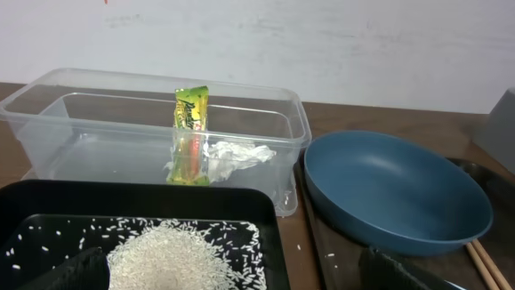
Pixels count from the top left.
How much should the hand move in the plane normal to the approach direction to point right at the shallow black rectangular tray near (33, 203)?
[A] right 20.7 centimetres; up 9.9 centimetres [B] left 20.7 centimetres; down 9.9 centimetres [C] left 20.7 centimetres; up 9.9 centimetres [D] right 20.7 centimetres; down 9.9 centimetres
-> [B] left 20.7 centimetres; down 9.9 centimetres
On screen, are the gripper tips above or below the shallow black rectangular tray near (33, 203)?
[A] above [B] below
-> [B] below
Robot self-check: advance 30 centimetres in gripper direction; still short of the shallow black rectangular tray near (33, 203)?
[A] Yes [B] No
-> [B] No
